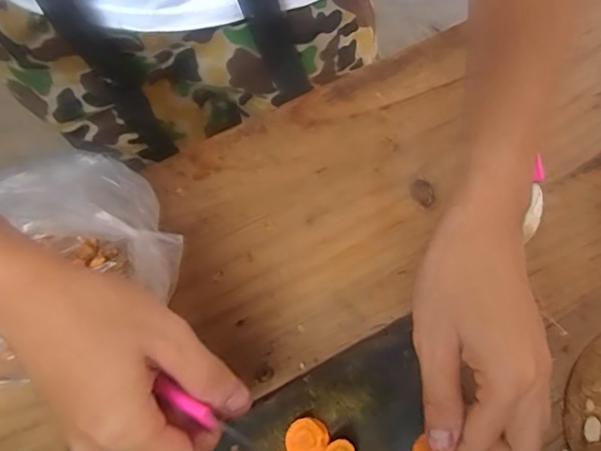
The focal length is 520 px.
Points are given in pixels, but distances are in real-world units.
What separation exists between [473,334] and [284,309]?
15.7 cm

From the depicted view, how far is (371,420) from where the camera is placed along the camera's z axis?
326 millimetres

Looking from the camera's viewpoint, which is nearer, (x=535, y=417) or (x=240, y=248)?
(x=535, y=417)

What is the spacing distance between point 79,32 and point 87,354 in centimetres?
27.4

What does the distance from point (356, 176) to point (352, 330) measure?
11.5 cm

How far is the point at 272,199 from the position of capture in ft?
1.314

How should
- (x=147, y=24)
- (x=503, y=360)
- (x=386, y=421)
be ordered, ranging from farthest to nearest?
1. (x=147, y=24)
2. (x=386, y=421)
3. (x=503, y=360)

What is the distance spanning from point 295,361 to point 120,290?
4.89 inches

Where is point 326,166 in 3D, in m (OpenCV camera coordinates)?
(0.022, -0.046, 0.401)

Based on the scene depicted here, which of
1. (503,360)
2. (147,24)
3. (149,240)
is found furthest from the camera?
(147,24)

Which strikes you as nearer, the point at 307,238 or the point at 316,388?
the point at 316,388

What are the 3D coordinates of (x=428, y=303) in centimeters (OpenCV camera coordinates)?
(6.5, 4.0, 25.9)

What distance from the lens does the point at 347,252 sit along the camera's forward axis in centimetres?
37.3

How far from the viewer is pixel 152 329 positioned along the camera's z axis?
28.6 centimetres

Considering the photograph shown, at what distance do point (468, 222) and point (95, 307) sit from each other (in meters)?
0.188

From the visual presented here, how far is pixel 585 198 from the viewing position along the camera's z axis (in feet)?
1.173

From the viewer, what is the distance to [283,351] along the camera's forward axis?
1.189 feet

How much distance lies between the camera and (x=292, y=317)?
367 mm

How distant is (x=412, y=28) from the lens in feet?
4.982

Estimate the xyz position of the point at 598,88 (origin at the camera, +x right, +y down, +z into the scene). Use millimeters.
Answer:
(244, -113, 382)

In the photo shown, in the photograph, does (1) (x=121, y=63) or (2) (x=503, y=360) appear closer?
(2) (x=503, y=360)

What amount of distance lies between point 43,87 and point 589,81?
47.4 centimetres

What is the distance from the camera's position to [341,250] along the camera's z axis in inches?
14.75
